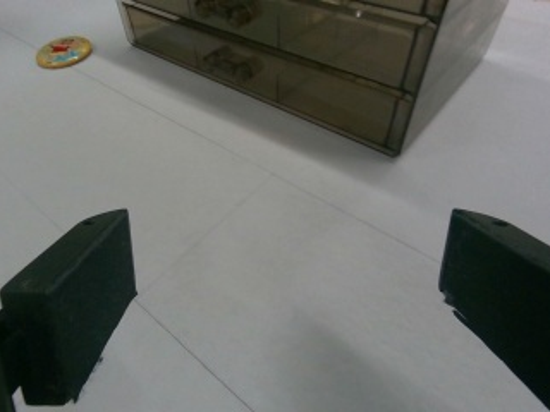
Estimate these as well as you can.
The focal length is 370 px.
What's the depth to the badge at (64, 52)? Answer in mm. 281
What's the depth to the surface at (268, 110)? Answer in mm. 232
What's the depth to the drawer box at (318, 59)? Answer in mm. 194
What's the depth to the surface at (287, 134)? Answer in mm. 216
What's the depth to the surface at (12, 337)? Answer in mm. 58
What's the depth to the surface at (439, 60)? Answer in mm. 173
